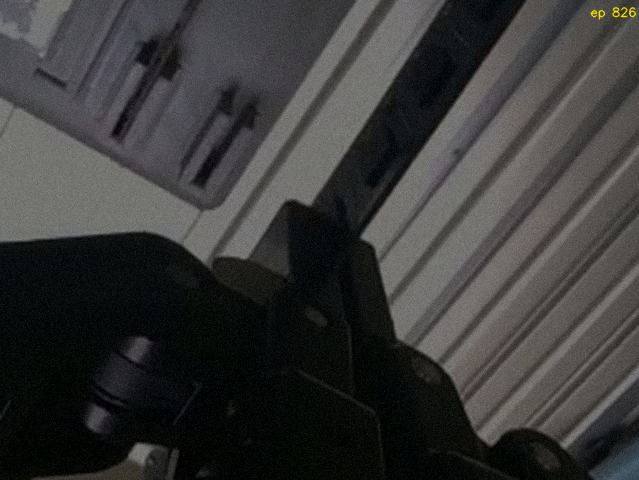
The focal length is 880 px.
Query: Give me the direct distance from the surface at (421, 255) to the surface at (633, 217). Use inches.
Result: 3.6 inches
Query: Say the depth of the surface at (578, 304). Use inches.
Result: 15.7 inches
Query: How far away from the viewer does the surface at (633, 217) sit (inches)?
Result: 15.0 inches
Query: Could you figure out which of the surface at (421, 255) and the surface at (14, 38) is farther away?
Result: The surface at (421, 255)
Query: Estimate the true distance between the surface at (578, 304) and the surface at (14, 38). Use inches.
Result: 10.4 inches
